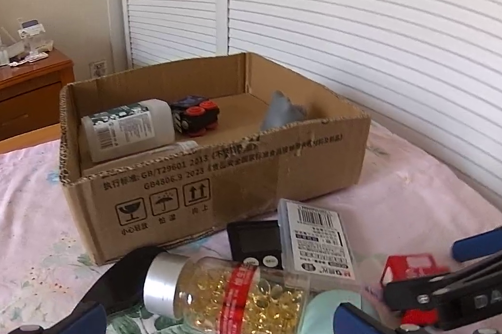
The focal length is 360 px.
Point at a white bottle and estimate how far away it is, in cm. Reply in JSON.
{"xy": [128, 129], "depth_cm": 31.3}
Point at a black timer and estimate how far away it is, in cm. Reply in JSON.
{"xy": [254, 242], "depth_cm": 26.3}
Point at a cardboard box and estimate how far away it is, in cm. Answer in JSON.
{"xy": [224, 192], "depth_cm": 26.1}
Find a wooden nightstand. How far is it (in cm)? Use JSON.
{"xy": [7, 100], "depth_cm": 92.7}
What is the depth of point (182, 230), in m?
0.267
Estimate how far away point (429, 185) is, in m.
0.323
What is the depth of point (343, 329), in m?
0.122
